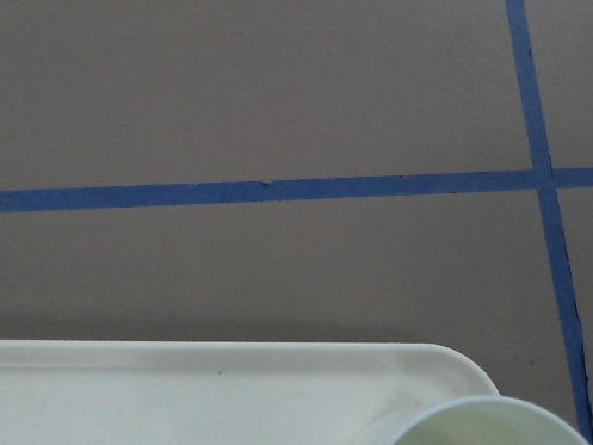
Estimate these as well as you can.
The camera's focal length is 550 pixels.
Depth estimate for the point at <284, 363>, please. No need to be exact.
Around 23 cm.
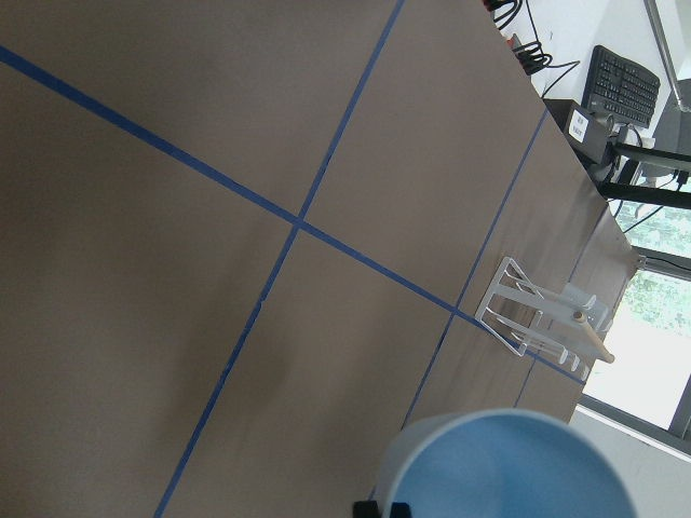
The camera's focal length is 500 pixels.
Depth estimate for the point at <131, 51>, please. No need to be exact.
Around 42 cm.
